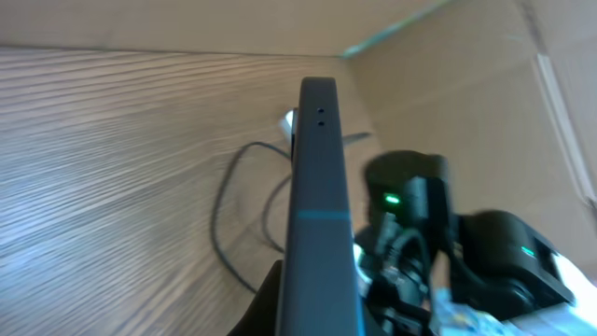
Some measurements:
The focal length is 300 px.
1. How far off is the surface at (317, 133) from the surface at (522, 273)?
They're about 0.235 m apart.
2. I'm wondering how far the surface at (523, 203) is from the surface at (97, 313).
That's roughly 0.965 m.
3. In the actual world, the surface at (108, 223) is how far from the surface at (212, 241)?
About 0.120 m, straight-line.
